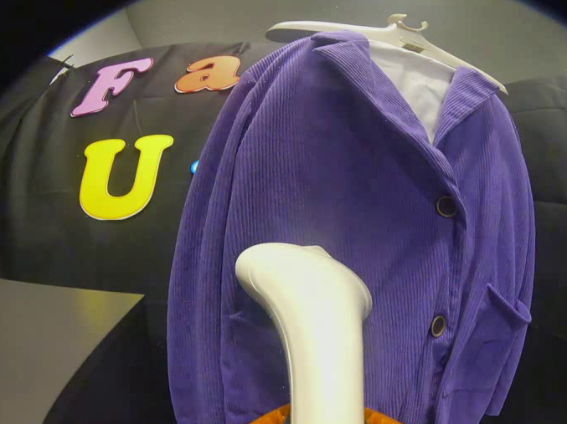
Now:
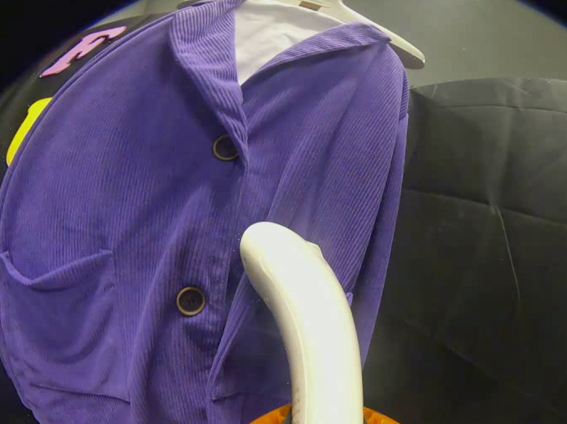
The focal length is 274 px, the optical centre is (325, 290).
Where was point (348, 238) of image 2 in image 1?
[516, 264]
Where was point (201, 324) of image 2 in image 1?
[442, 341]
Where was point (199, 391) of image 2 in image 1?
[431, 393]
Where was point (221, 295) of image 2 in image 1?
[455, 318]
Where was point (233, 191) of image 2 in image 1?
[460, 243]
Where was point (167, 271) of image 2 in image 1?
[423, 304]
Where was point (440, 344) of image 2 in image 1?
[552, 334]
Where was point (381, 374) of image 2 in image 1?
hidden
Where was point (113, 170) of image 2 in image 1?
[359, 225]
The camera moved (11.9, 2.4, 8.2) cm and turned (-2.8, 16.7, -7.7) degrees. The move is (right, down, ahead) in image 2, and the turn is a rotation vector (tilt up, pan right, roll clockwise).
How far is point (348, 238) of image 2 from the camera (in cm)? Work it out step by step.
Match in image 1: (516, 264)
Lens distortion: too large to triangulate
Depth ≈ 22.3 cm
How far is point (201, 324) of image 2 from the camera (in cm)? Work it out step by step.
Match in image 1: (442, 341)
Lens distortion: too large to triangulate
Depth ≈ 17.8 cm
